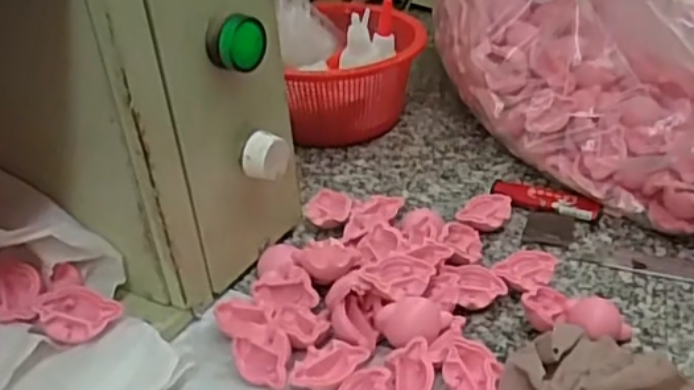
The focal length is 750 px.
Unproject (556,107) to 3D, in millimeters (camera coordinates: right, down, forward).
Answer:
(141, -60, 493)

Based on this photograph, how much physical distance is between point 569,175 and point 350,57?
18.2 cm

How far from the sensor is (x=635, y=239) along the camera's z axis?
458 mm

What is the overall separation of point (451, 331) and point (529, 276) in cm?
6.8

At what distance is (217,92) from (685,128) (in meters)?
0.286

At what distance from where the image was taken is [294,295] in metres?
0.421

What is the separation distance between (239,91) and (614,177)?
0.242m

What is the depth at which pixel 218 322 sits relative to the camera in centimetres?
41.1

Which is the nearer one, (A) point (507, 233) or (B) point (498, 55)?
(A) point (507, 233)

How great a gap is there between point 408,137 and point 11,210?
275 millimetres

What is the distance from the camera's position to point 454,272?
416 millimetres

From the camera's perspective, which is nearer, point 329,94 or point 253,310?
point 253,310

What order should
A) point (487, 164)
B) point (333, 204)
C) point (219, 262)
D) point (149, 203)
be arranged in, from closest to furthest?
point (149, 203)
point (219, 262)
point (333, 204)
point (487, 164)

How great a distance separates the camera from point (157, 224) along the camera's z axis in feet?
1.274

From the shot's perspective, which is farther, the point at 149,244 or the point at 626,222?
the point at 626,222

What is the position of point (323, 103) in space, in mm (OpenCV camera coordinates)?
(-15, -66, 556)

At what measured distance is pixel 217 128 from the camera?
406 mm

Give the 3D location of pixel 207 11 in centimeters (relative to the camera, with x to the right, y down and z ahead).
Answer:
(-6.3, -8.6, 37.1)

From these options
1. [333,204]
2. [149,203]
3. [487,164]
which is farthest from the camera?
[487,164]

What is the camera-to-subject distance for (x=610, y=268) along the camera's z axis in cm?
43.7

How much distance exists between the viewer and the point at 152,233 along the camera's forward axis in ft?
1.287

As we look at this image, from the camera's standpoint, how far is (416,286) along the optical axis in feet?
1.280

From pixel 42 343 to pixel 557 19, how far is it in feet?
1.276
